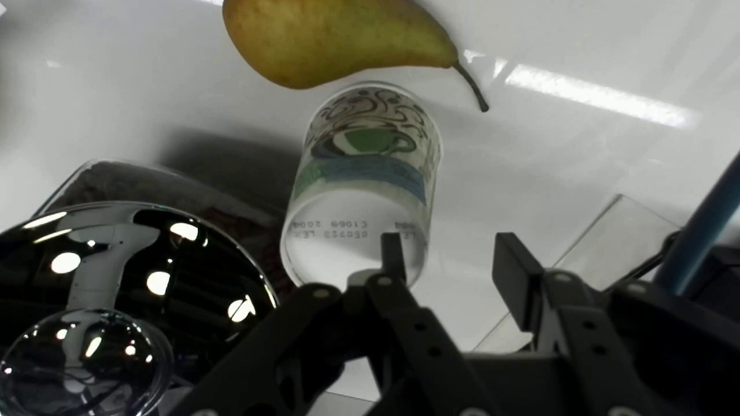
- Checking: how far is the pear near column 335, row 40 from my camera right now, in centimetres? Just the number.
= 19.6
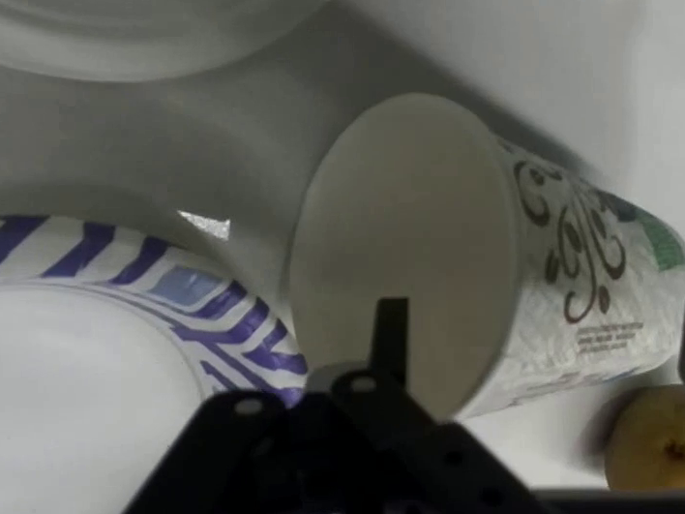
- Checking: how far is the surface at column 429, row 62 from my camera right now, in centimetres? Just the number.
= 22.1
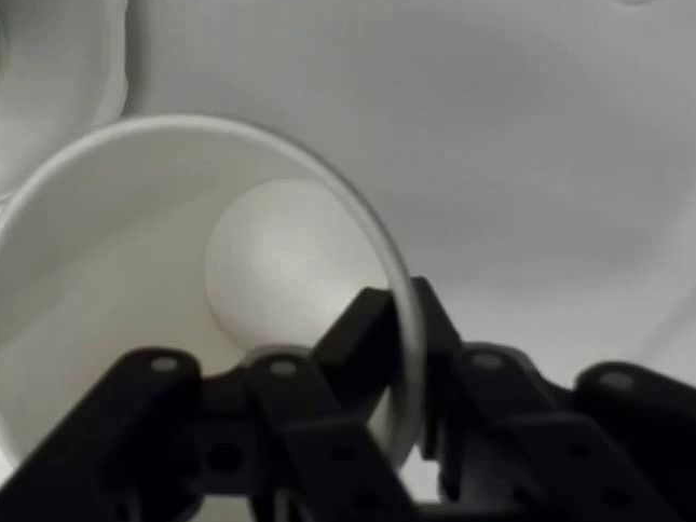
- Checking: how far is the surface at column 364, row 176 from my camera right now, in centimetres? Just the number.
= 31.0
